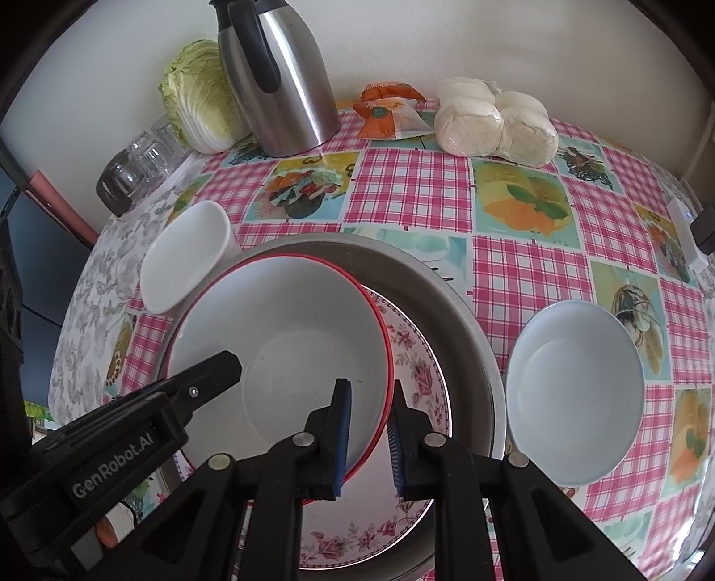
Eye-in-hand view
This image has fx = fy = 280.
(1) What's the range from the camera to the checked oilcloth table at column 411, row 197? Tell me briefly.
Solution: It's roughly 25.3 cm from the lens.
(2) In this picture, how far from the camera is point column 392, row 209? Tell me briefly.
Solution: It's roughly 25.1 cm from the lens.
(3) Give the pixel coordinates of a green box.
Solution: I'd need a view that shows the green box, and this one doesn't.
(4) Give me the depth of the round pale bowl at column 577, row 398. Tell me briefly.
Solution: It's 13.9 cm away.
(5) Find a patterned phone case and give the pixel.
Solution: I don't see any patterned phone case in this image.
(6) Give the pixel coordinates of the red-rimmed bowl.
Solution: column 286, row 322
